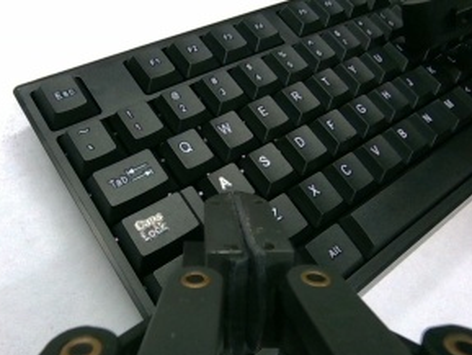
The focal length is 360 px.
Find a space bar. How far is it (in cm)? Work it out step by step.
Pixel: (391, 211)
Opposite edges: (420, 164), (444, 196)
Span in the image = √((444 − 420)² + (196 − 164)²) = 40 px
Actual span ≈ 1.6 cm
Distance = focal length × actual span ÷ span in the image = 360 × 1.6 ÷ 40 = 14.4 cm
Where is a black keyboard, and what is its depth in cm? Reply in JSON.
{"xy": [284, 105], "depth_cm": 15.0}
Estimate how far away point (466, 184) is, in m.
0.153
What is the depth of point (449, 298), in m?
0.142
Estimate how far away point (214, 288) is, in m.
0.066
